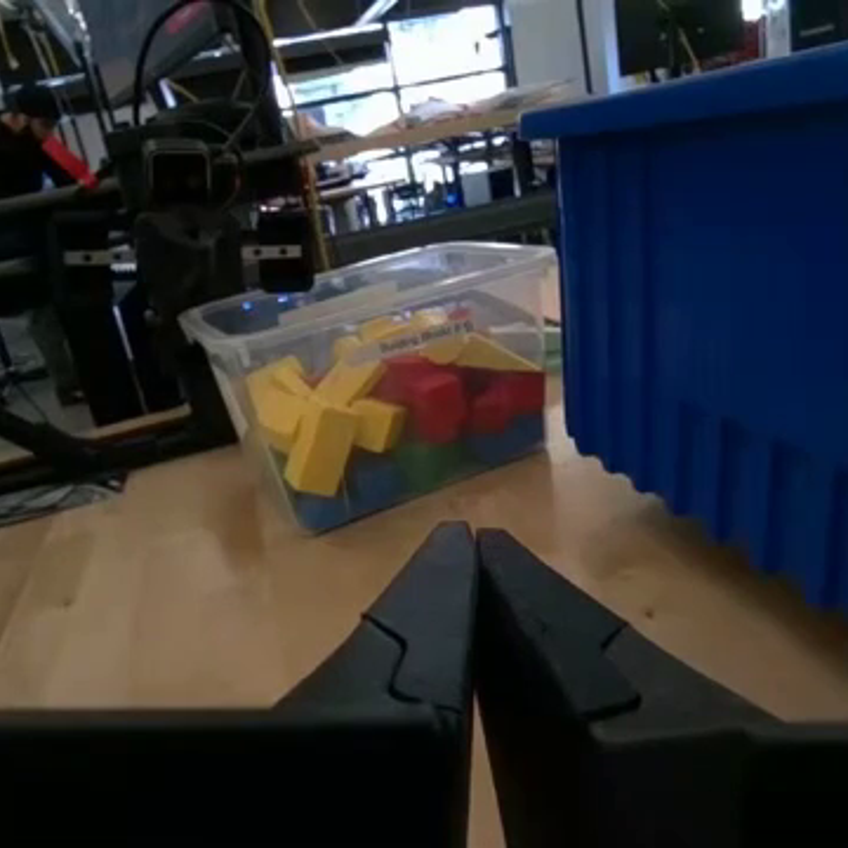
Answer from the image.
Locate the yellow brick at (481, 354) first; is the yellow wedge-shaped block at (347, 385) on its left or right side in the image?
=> Left.
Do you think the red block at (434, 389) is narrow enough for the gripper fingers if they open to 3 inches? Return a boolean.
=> True
